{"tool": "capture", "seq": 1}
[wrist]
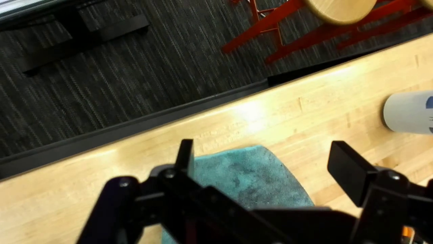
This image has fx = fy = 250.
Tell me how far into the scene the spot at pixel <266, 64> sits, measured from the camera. 57.5 inches
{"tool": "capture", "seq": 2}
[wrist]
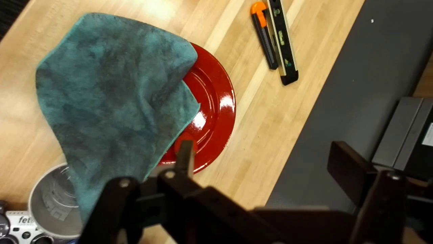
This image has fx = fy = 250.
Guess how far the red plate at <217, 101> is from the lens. 19.6 inches
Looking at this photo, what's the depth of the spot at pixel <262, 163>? 22.9 inches
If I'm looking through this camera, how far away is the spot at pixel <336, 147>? 6.0 inches
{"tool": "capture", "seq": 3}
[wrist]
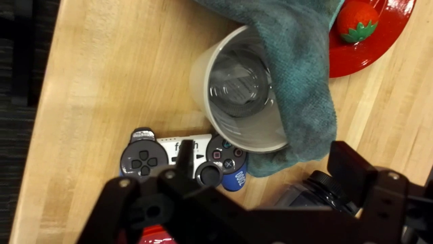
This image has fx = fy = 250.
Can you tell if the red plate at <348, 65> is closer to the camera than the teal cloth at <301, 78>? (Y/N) N
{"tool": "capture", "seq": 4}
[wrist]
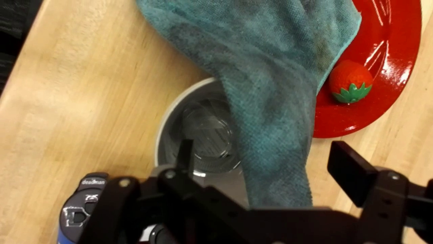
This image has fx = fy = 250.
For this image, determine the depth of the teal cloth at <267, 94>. 5.7 inches
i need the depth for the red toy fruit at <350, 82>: 10.6 inches
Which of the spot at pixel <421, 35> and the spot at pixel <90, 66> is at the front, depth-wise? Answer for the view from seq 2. The spot at pixel <90, 66>
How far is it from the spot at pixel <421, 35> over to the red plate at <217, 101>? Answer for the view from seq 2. 117.2 inches
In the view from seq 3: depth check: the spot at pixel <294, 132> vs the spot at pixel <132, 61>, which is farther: The spot at pixel <132, 61>
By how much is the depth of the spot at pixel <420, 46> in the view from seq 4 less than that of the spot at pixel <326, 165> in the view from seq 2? 68.9 inches
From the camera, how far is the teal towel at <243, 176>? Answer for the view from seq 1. 14.1 inches
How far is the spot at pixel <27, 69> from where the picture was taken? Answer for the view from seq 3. 41.0 inches
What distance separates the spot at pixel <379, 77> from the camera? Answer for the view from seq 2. 89.1 inches
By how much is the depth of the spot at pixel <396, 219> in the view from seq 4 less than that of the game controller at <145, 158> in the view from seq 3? 6.7 inches
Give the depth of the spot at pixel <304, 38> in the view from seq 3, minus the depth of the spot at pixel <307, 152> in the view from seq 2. -70.9 inches
